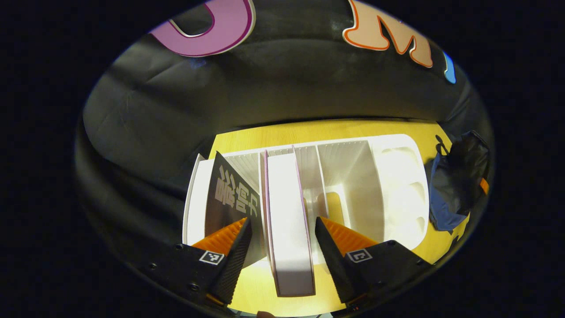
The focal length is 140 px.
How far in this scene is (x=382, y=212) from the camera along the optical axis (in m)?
0.147

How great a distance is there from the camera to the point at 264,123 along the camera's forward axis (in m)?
0.413

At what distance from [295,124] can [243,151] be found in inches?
11.17

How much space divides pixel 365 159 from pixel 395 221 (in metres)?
0.123

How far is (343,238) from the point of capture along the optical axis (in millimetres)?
88

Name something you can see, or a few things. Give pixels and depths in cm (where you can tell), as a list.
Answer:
- white book (287, 221): 10.7 cm
- bookshelf (397, 185)
- black book (229, 194): 14.9 cm

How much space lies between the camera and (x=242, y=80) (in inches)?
10.01

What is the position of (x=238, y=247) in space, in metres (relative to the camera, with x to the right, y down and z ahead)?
(-0.034, 0.074, 0.085)

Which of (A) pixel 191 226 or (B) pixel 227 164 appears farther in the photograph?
(B) pixel 227 164

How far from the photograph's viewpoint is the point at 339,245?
0.079 metres

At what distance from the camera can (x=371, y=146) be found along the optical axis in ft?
0.604

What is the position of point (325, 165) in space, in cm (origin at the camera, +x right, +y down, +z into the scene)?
(7.5, 0.8, 24.7)

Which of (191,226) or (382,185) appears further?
(382,185)

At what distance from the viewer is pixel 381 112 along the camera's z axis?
0.374 m

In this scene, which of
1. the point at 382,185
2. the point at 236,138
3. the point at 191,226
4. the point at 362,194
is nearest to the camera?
the point at 191,226

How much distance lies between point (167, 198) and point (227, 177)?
50.0cm

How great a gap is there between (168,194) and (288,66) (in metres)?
0.637

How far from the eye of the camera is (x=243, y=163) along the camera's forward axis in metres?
0.227
